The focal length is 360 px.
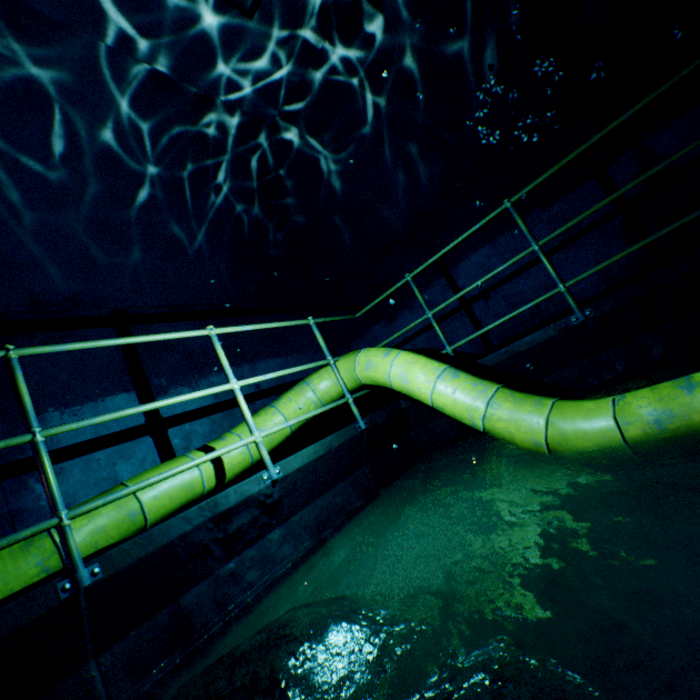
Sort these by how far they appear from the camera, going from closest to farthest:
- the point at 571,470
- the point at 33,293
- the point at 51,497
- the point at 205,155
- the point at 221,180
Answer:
the point at 51,497, the point at 571,470, the point at 33,293, the point at 205,155, the point at 221,180

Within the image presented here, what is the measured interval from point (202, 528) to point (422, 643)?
5.09 ft

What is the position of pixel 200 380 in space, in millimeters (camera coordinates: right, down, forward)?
(-1780, 366, 4242)

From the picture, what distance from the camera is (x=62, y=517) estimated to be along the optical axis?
1793mm

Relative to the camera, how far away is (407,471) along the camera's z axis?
4.10 meters

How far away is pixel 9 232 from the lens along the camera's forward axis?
3.20 m

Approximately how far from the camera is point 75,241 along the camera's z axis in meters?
3.59

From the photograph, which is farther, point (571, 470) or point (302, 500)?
point (302, 500)

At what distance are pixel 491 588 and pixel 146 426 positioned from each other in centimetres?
335

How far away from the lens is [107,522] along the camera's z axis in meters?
2.44

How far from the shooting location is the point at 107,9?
9.25 ft

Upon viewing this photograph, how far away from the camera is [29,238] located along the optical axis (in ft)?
10.8

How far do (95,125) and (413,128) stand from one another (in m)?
3.65

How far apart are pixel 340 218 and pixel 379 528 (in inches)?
178

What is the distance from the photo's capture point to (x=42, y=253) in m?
3.39

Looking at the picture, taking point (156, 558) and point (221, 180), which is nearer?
point (156, 558)

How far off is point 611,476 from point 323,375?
2.64 meters

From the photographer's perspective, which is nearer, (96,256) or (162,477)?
(162,477)

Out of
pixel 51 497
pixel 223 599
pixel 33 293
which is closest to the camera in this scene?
pixel 51 497

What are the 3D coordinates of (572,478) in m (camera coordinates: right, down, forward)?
(1.54, 0.89, 2.45)

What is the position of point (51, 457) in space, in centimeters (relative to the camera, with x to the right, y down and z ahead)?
(-250, 90, 298)

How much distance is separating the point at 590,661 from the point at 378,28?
5.36 m

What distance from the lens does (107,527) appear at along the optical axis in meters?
2.43
